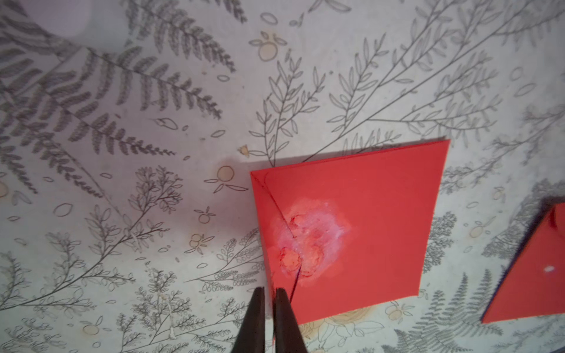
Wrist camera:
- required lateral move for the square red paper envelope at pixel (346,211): right
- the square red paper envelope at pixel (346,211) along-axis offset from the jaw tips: 3.2cm
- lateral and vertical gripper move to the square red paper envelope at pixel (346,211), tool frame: 4.0cm to the right and 2.4cm up
